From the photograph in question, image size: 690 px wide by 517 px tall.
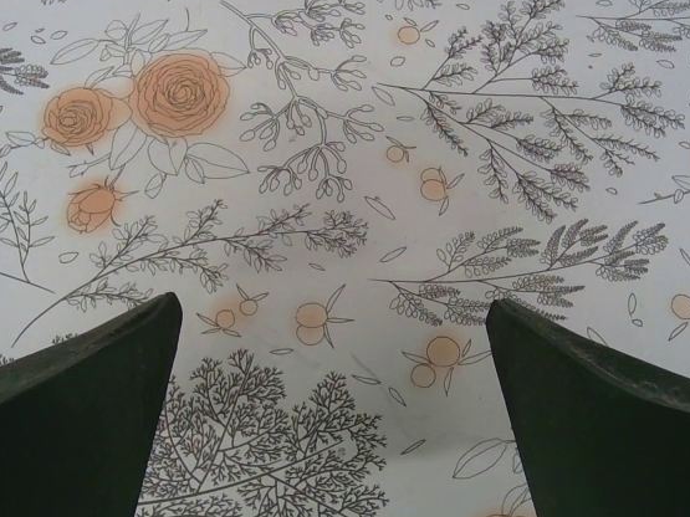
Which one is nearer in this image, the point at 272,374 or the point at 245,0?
the point at 272,374

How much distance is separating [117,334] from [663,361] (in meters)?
0.176

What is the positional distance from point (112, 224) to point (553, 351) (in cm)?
15.5

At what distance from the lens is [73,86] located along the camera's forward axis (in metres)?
0.193

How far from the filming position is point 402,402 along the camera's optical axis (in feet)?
0.548

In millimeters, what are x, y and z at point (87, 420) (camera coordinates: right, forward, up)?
(-51, 96, -32)

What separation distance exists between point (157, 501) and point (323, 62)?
6.76 inches

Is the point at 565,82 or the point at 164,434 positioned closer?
the point at 164,434

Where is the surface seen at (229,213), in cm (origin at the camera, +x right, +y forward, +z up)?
(-4.3, 18.2, 1.7)

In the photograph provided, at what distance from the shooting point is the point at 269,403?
6.54 inches

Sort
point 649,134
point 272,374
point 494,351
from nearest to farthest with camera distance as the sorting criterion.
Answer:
point 494,351 < point 272,374 < point 649,134

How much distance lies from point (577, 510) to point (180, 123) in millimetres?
177

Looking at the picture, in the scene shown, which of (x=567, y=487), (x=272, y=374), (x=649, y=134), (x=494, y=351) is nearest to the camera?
(x=567, y=487)

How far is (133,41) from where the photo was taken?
0.199m

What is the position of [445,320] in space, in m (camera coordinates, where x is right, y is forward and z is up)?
(0.036, 0.174, -0.022)

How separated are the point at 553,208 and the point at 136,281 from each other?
157mm

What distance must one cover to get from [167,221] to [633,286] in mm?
173

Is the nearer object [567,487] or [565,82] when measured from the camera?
[567,487]

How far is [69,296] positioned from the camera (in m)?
0.173

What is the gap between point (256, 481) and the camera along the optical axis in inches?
6.31

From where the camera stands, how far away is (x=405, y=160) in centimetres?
18.8

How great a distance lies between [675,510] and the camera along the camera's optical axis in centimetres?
6.9

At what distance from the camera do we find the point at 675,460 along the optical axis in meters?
0.068
